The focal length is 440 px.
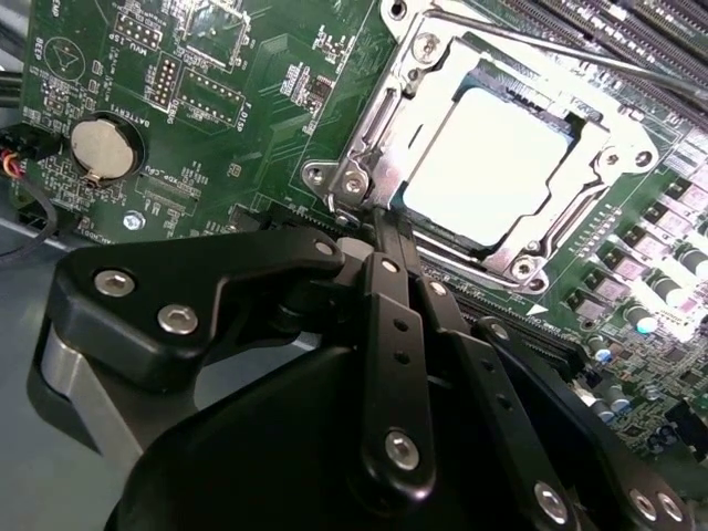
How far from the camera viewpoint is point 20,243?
0.501 feet

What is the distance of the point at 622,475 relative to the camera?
0.259 feet

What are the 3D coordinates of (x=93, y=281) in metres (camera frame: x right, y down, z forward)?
(-0.041, 0.003, 0.069)

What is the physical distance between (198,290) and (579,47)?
0.126m

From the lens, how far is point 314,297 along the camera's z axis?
0.106 meters

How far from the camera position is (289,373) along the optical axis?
7.7 centimetres

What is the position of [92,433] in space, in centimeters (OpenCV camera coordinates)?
(-4.1, 2.7, 6.8)

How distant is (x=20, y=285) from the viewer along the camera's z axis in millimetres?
138

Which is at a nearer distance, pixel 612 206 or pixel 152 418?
pixel 152 418

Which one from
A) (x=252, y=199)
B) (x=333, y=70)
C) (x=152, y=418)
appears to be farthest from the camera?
(x=252, y=199)

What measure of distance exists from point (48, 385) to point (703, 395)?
246 mm

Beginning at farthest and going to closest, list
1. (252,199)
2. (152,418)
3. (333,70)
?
(252,199)
(333,70)
(152,418)

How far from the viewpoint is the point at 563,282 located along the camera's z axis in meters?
0.169

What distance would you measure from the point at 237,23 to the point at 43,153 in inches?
2.99

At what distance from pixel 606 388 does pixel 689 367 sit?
0.114 feet

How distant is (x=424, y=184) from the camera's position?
143 millimetres

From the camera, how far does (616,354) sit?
0.184 m

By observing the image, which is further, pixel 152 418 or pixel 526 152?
pixel 526 152

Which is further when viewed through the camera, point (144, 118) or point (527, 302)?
point (527, 302)

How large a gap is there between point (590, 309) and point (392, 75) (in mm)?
114

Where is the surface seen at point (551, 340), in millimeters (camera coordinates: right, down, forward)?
(81, 31, 177)

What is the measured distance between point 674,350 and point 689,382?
0.87 inches

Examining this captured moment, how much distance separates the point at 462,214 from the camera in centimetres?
14.7
